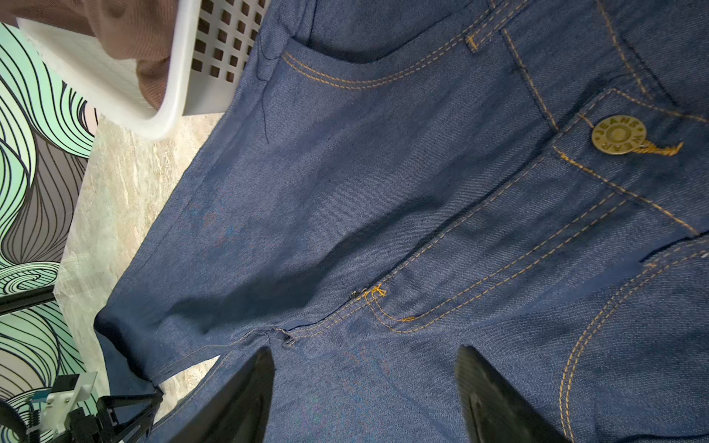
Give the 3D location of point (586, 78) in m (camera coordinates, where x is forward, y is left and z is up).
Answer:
(0.142, -0.131, 0.076)

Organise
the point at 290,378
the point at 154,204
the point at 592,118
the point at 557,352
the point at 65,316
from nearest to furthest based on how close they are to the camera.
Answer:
the point at 592,118
the point at 557,352
the point at 290,378
the point at 154,204
the point at 65,316

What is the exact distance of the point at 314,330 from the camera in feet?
0.706

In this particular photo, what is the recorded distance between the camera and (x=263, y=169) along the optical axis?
0.256 meters

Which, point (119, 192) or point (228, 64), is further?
point (119, 192)

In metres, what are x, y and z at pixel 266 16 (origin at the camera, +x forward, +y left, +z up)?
(0.180, 0.067, 0.138)

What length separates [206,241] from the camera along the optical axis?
31.0cm

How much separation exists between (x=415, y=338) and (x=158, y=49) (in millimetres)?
255

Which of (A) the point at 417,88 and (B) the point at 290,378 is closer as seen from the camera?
(A) the point at 417,88

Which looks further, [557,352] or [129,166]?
[129,166]

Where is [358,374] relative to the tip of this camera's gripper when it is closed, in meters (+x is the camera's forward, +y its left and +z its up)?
(0.141, 0.001, -0.086)

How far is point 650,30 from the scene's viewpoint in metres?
0.130

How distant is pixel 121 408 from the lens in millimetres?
387

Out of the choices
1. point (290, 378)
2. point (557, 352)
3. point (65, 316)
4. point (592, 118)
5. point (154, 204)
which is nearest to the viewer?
point (592, 118)

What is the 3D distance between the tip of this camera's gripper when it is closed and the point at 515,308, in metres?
0.108

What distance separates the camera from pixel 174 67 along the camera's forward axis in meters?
0.146

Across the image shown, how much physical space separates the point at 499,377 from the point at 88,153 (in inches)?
25.78

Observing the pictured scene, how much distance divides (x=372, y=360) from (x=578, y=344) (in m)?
0.152

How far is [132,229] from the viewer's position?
38.8 centimetres

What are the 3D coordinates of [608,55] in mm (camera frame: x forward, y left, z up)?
(138, -139, 85)

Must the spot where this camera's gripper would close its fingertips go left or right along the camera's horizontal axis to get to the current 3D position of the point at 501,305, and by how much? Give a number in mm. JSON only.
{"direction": "right", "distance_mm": 87}

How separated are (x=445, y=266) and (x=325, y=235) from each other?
0.112 m

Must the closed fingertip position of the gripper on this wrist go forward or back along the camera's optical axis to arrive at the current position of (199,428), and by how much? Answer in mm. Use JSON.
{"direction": "back", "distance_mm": 34}

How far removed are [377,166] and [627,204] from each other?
14.9 centimetres

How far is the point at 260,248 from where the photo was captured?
27.2 centimetres

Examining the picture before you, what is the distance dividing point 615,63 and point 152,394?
66.4 centimetres

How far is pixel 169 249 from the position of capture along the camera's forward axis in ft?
1.138
